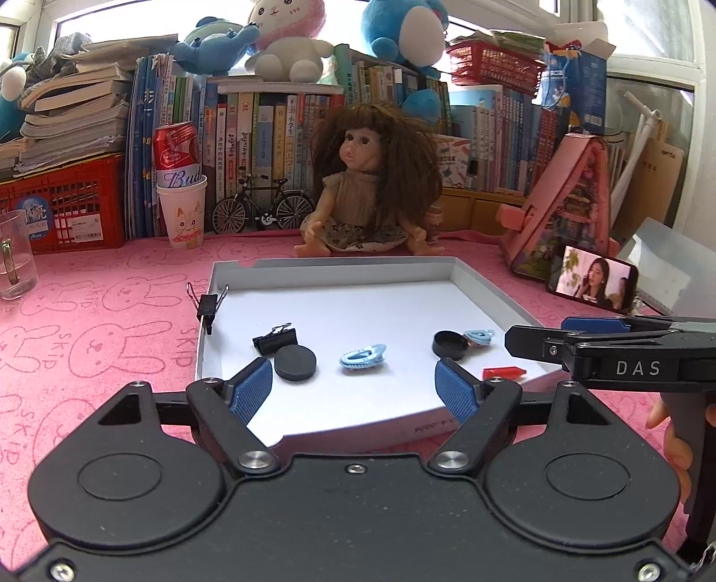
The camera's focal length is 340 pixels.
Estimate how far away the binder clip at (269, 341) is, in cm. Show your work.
Physical size ≈ 3.5 cm
Opposite edges: (255, 347), (295, 331)
Size in the image = sqrt((295 - 255)^2 + (347 - 331)^2) = 43 px
Distance = focal length * physical size / size in the image = 340 * 3.5 / 43 = 27.7 cm
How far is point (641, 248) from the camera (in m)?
0.52
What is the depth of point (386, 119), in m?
0.41
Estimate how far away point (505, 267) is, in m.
0.51
